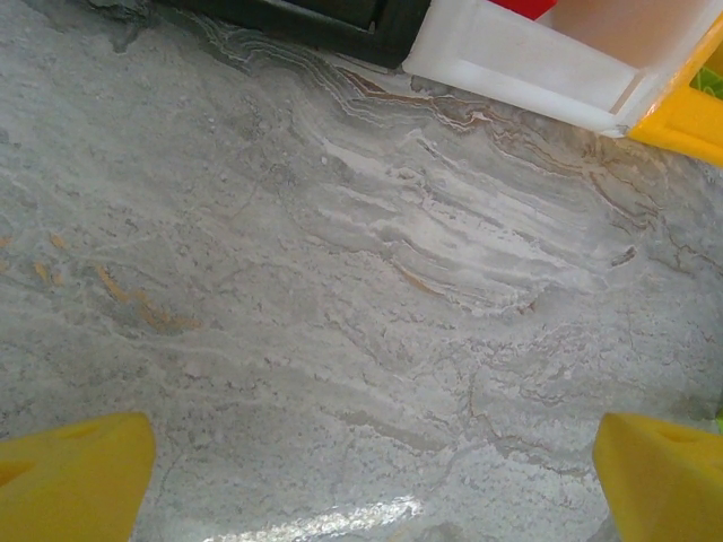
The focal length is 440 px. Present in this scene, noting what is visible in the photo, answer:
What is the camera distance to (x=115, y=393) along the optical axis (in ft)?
0.411

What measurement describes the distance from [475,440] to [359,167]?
0.391 ft

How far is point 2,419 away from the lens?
11.3 cm

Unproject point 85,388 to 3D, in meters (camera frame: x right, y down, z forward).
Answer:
(-0.078, 0.033, 0.122)

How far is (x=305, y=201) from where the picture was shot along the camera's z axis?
15.9 centimetres

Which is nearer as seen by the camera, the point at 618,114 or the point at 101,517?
the point at 101,517

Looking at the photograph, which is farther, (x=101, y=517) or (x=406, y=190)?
(x=406, y=190)

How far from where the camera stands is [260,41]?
159mm

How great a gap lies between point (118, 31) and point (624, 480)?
179mm

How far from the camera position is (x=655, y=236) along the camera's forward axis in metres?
0.258

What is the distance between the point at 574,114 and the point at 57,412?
21.4 centimetres

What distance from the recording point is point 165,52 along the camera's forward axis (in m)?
0.143

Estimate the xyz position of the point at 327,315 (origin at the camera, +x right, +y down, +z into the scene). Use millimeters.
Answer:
(-14, 16, 158)

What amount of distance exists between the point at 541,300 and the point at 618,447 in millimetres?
129

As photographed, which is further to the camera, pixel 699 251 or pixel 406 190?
pixel 699 251

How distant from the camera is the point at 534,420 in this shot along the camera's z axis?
19.7cm

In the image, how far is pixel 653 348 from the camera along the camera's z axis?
243mm

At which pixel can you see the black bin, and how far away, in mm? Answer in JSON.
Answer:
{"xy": [339, 28], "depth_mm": 137}
